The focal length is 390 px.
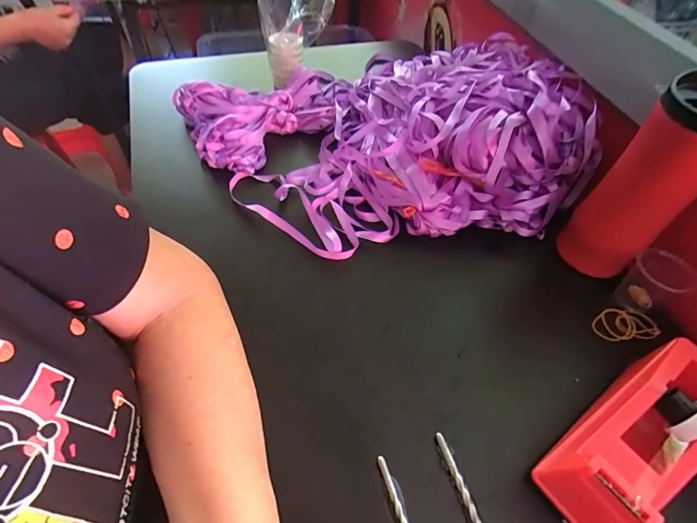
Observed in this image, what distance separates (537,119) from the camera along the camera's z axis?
1.326 feet

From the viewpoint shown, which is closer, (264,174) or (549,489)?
(549,489)

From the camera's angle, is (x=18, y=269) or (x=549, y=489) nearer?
(x=18, y=269)

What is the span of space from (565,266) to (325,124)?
0.35m

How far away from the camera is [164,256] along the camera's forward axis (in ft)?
0.94

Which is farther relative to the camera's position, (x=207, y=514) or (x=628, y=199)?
(x=628, y=199)

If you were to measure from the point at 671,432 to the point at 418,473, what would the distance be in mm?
174

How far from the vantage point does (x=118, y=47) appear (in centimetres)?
108.2

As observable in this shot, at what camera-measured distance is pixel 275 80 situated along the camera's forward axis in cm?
61.1

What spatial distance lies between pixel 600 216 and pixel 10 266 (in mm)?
437

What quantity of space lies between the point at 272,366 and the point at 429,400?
14.2cm

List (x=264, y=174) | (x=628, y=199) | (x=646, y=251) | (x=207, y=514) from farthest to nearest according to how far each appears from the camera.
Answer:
(x=264, y=174) > (x=646, y=251) > (x=628, y=199) > (x=207, y=514)

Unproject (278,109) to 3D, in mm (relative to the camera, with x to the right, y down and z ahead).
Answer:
(-96, -209, 535)

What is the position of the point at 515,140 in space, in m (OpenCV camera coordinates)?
(0.177, -0.128, 0.409)

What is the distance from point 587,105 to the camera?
18.23 inches

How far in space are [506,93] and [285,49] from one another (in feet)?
1.06

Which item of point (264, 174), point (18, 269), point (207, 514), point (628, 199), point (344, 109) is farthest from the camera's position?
point (344, 109)

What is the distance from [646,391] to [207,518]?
0.30 m

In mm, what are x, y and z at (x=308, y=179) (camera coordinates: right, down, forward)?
(-48, -100, 473)

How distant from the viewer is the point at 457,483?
0.933ft

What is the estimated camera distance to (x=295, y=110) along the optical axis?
55.9 centimetres

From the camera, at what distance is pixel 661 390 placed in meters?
0.27

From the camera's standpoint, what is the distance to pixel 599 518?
25.0cm
